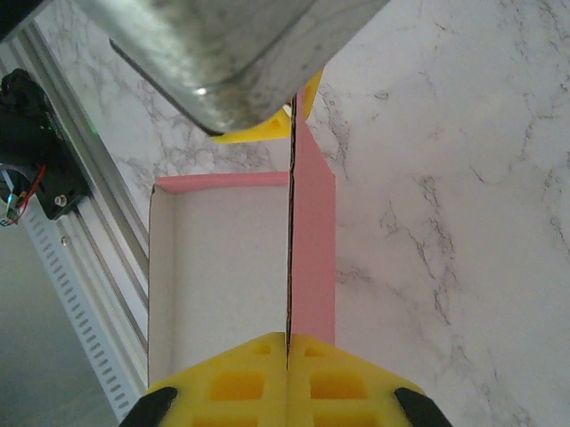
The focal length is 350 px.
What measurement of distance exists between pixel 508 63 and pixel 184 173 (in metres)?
0.31

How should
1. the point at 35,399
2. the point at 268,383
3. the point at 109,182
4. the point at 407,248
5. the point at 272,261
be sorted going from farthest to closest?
the point at 35,399 > the point at 109,182 > the point at 407,248 > the point at 272,261 > the point at 268,383

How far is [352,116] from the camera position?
1.039 feet

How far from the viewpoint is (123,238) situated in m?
0.40

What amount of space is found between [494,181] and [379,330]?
0.16 metres

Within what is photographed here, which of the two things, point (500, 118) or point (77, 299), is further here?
point (77, 299)

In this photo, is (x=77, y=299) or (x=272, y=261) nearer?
(x=272, y=261)

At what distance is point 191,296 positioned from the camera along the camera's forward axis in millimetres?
271

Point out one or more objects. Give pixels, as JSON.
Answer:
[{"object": "upright wall", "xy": [312, 241]}]

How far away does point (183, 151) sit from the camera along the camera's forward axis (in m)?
0.38

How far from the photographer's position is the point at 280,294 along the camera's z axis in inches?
10.32

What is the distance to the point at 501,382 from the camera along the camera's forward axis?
0.28 m

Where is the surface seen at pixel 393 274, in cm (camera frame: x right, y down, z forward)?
(9.5, 5.1, 30.6)

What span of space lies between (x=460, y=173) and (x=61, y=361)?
0.51m

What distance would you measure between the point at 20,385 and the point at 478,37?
656 millimetres

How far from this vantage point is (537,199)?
0.885ft

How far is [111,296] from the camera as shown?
1.350 ft

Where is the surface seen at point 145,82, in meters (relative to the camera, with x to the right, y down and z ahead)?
(-0.156, -0.151, 0.391)
